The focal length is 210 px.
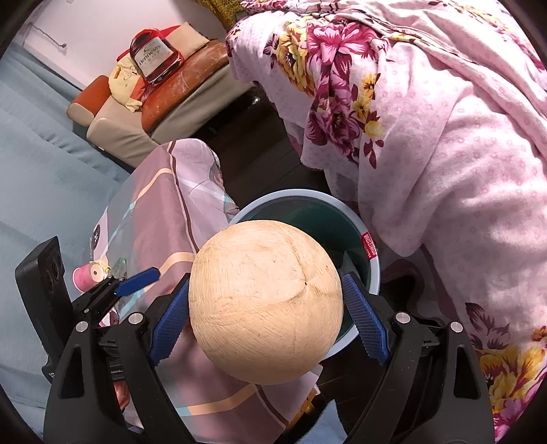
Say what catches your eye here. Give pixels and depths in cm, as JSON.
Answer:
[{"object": "coconut", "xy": [265, 301], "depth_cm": 8.7}]

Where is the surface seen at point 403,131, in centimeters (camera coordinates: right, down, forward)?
(10.6, -7.1, 13.1)

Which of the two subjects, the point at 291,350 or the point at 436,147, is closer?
the point at 291,350

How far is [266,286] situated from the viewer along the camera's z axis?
91mm

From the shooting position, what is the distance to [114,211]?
1.503 ft

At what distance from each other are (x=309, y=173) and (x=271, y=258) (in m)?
0.808

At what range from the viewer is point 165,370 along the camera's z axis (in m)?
0.221

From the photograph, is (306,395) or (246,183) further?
(246,183)

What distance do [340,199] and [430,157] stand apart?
0.263m

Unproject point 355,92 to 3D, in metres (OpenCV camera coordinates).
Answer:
(0.084, -0.128, 0.168)

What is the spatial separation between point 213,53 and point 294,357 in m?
1.249

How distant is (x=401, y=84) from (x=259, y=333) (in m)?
0.210

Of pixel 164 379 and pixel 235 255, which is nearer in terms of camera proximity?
pixel 235 255

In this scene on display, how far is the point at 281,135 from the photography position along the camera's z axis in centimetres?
100.8

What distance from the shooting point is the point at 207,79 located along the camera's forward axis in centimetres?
85.8

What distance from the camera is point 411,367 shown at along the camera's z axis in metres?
0.044

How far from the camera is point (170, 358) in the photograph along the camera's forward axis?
0.224m

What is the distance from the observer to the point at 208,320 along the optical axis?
0.088 m
